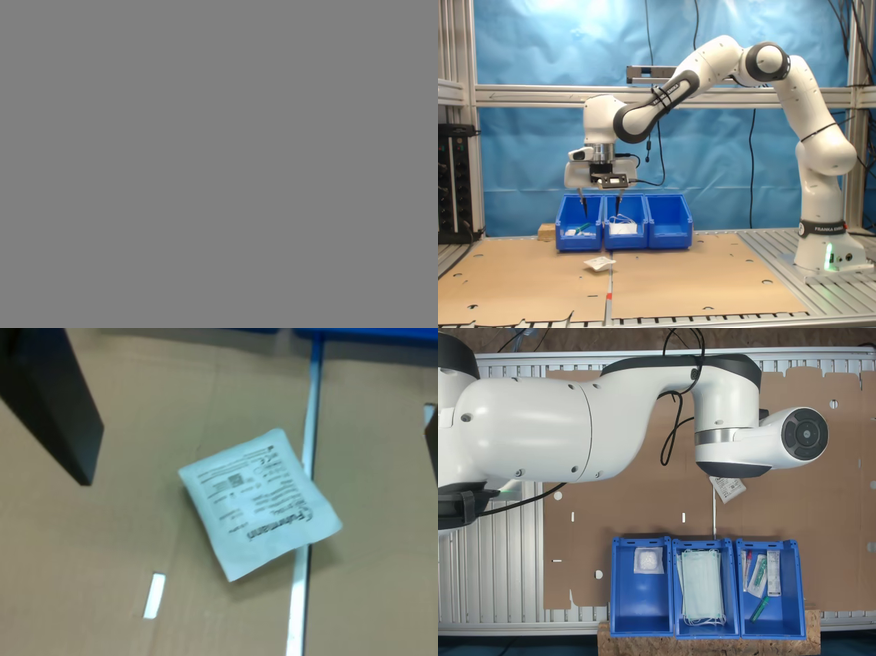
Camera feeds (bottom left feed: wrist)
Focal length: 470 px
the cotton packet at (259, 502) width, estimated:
7.0 cm
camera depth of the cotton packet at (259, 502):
28.1 cm
